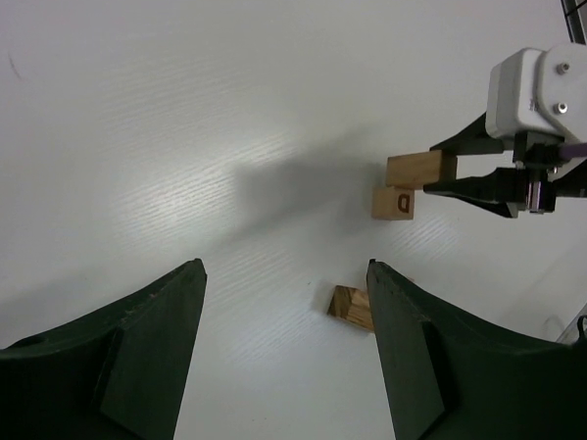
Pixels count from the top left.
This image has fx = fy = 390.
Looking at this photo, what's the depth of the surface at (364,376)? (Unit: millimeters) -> 376 millimeters
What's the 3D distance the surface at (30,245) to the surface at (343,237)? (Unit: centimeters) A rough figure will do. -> 25 centimeters
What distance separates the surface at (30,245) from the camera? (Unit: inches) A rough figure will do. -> 10 inches
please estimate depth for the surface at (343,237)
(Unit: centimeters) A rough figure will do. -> 37 centimeters
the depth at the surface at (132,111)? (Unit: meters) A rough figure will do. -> 0.28 meters
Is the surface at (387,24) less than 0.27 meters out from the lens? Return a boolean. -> false
